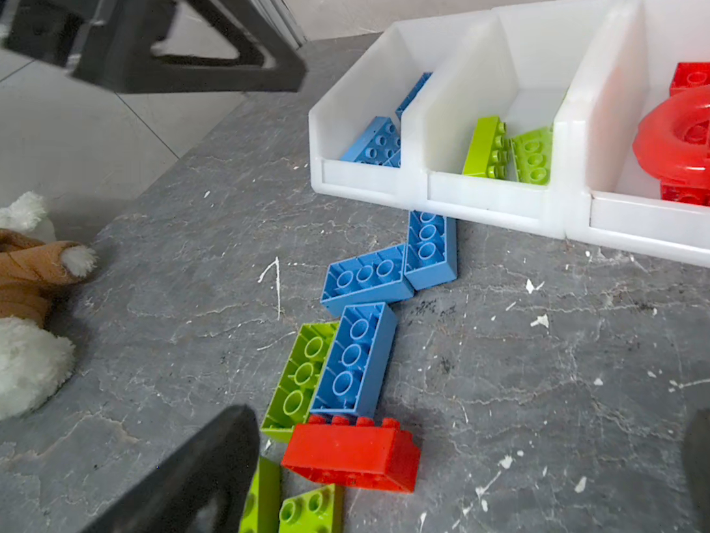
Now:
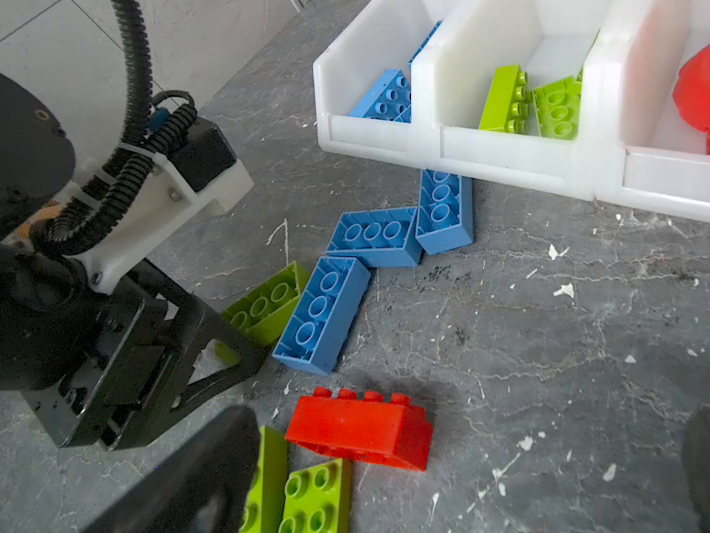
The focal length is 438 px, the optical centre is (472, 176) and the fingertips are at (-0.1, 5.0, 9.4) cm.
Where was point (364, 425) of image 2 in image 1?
[357, 448]
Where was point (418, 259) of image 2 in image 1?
[406, 295]
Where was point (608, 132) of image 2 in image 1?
[575, 179]
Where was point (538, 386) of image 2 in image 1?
[517, 409]
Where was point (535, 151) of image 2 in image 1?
[512, 194]
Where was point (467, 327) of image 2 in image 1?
[452, 357]
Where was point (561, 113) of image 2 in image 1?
[536, 159]
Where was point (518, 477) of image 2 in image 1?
[499, 494]
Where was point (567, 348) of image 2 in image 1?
[542, 373]
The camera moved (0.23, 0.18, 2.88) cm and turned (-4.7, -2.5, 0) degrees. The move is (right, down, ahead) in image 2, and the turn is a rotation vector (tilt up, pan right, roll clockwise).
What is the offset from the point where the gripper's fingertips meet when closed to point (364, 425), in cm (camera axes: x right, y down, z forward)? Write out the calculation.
Same point in image 1: (357, 448)
Lens distortion: small
Corrected for the turn = (357, 448) rotated by (4.7, 2.5, 0) degrees = (382, 398)
Shift in y = 398 - 425 = -27 px
Pixels from centre = 398 - 176 = 222 px
Depth = (focal length * move down - pixels from centre * move ahead) / shift = (438 * 0.18 - 222 * 2.88) / (-27) = (78.84 - 639.36) / (-27) = -560.52 / (-27) = 20.8 cm
Right of the camera: about -5.1 cm
Down from the camera: about 11.1 cm
From the fingertips = (right, down, depth) - fingertips = (-5.1, 11.1, 20.8) - (-0.1, 5.0, 9.4) = (-5.0, 6.1, 11.4) cm
Would the fingertips close on that exact spot? no
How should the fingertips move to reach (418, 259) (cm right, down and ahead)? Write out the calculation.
Same point in image 1: (406, 295)
Lens distortion: small
Corrected for the turn = (406, 295) rotated by (4.7, 2.5, 0) degrees = (426, 257)
Shift in x = 426 - 418 = 8 px, too small to triangulate
Depth by eye: about 28.3 cm
Right of the camera: about -3.5 cm
Down from the camera: about 5.0 cm
From the fingertips = (right, down, depth) - fingertips = (-3.5, 5.0, 28.3) - (-0.1, 5.0, 9.4) = (-3.4, 0.0, 18.9) cm
Would the fingertips close on that exact spot? no
